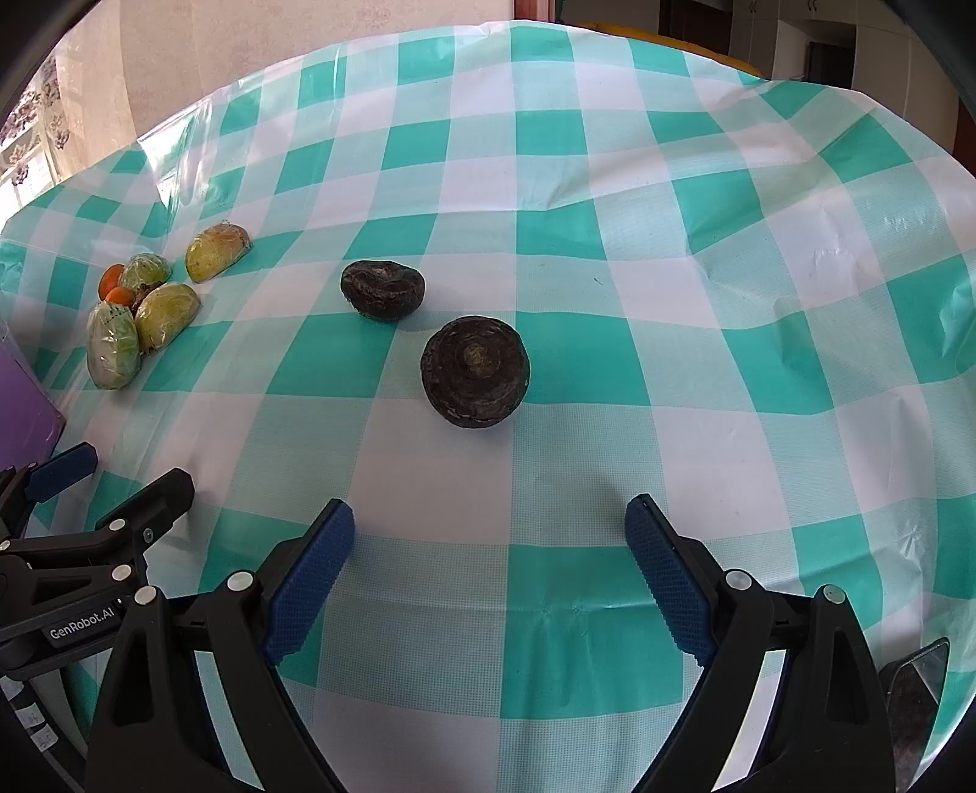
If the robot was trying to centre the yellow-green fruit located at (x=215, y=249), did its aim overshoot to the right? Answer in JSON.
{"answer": "yes"}
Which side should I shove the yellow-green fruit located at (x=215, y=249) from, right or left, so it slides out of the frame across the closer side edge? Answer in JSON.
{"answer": "right"}
